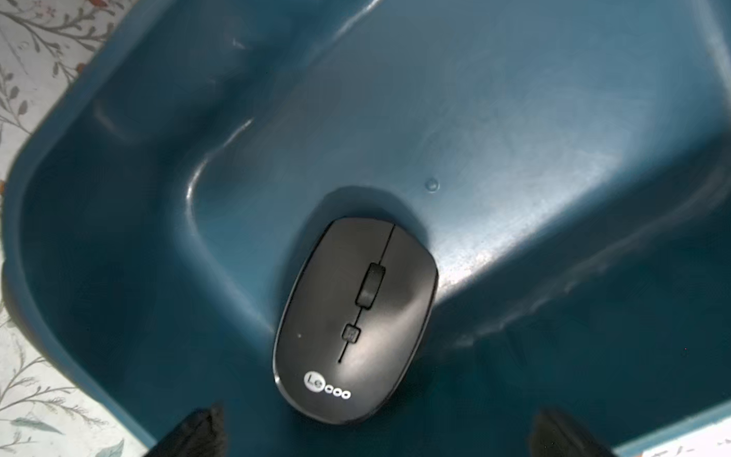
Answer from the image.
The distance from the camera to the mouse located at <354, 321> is 13.7 cm.
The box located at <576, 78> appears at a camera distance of 12.5 cm.
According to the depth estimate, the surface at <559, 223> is 14.3 cm from the camera.
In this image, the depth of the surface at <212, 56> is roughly 11.3 cm.
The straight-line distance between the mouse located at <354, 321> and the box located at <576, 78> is 11.8 cm.
